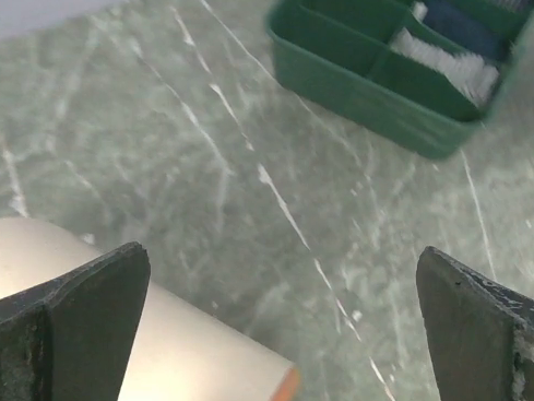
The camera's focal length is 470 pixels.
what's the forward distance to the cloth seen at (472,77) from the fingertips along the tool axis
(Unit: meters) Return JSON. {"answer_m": 0.318}
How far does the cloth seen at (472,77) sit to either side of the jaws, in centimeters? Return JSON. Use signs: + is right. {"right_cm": 17.9}
